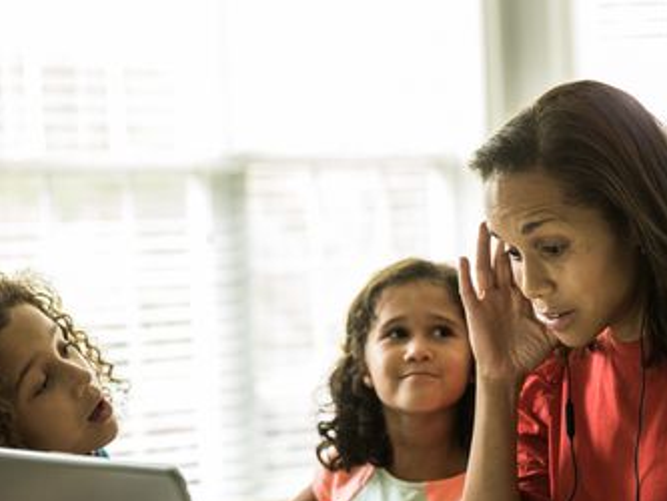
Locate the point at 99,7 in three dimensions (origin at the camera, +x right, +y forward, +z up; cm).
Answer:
(-54, 392, 57)

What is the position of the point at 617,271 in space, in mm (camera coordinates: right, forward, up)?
(328, 1904, -24)

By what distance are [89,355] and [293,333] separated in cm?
179

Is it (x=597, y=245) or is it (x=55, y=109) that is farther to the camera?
(x=55, y=109)

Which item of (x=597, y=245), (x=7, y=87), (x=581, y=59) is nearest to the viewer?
(x=597, y=245)

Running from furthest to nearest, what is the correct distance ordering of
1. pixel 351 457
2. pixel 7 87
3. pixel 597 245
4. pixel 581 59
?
pixel 581 59
pixel 7 87
pixel 351 457
pixel 597 245

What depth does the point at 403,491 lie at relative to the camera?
278 cm

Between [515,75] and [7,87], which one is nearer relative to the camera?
[7,87]

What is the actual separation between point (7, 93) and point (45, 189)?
0.78 feet

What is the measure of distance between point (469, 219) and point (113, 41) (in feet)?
3.61

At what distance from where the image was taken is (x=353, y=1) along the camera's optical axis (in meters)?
4.27

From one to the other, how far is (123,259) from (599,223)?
225 cm

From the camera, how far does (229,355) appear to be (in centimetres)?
410

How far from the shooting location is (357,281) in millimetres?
4283

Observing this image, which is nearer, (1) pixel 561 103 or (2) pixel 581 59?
(1) pixel 561 103

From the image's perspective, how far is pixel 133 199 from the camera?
4016 mm

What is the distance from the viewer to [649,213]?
6.15ft

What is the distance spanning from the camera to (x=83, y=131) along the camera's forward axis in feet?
12.9

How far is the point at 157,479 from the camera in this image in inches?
55.1

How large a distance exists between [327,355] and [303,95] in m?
0.66

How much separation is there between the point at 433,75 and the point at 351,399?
1.72 metres

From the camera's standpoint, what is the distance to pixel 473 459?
2067 millimetres

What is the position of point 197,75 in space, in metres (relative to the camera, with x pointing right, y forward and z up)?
(-0.33, 4.06, 0.42)
